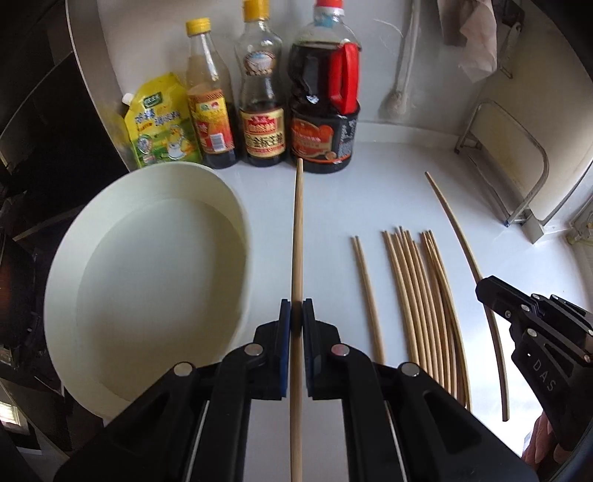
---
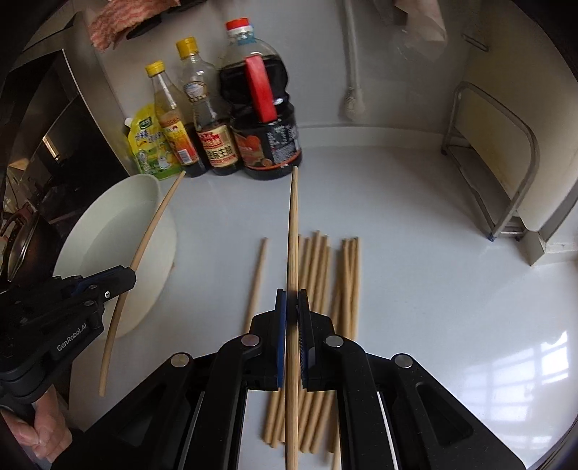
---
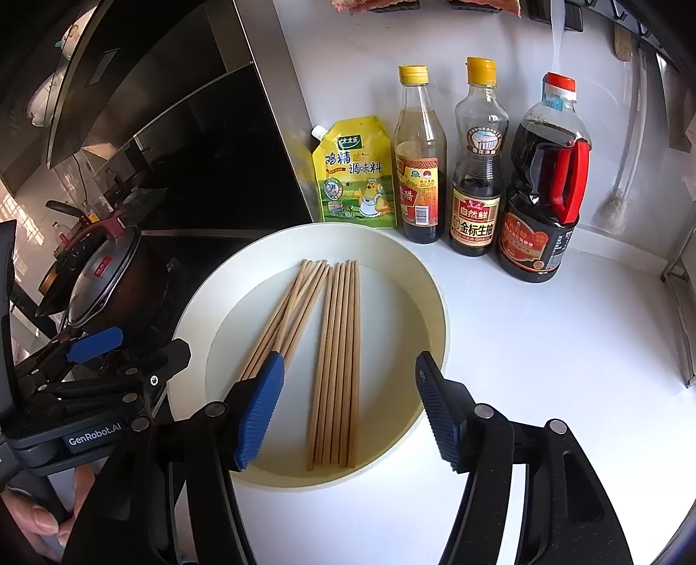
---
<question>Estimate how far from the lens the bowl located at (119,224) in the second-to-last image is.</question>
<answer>I'd estimate 33.4 centimetres.</answer>
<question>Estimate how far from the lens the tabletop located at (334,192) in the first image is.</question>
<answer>It's roughly 31.6 centimetres from the lens.</answer>
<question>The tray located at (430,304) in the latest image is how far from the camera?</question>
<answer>Roughly 24.9 centimetres from the viewpoint.</answer>
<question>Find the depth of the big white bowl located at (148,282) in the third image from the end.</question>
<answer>I'd say 22.0 centimetres.</answer>
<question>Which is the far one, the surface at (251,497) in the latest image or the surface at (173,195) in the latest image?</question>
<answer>The surface at (173,195) in the latest image, it's more distant.</answer>
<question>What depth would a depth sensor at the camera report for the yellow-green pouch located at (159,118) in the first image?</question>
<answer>I'd estimate 28.6 centimetres.</answer>
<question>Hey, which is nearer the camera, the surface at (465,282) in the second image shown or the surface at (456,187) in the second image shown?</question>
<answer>That would be the surface at (465,282) in the second image shown.</answer>
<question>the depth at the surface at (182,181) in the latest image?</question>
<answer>I'd estimate 43.6 centimetres.</answer>
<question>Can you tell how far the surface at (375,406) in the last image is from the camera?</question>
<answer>Roughly 23.3 centimetres.</answer>
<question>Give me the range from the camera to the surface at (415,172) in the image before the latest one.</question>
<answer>31.6 centimetres from the camera.</answer>
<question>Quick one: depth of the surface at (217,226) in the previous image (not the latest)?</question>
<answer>Around 31.4 centimetres.</answer>
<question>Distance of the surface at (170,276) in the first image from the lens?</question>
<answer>The surface at (170,276) in the first image sits about 22.5 centimetres away.</answer>
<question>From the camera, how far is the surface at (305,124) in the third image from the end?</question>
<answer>Its depth is about 26.7 centimetres.</answer>
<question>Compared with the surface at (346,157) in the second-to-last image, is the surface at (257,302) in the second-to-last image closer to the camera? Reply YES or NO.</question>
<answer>YES</answer>
